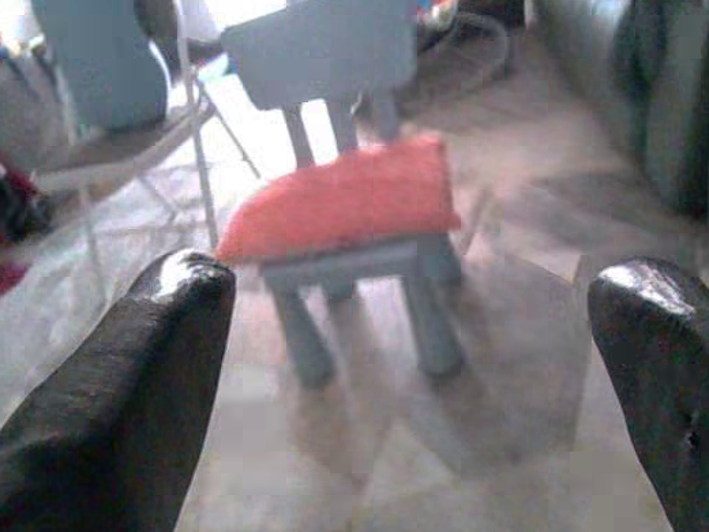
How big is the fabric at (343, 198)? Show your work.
Actual span ≈ 39.1 cm
Edge pixels: (232, 217), (449, 181)
Apparent span = sqrt((449 - 232)^2 + (217 - 181)^2) = 220 px
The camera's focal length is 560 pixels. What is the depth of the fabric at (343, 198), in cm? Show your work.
Distance from the camera = focal length * actual span / apparent span = 560 * 39.1 / 220 = 99.5 cm
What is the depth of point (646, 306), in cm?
8.4
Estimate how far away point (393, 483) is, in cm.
88.7
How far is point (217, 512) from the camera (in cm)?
93.0
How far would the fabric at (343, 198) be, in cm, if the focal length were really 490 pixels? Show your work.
Distance from the camera = focal length * actual span / apparent span = 490 * 39.1 / 220 = 87.1 cm
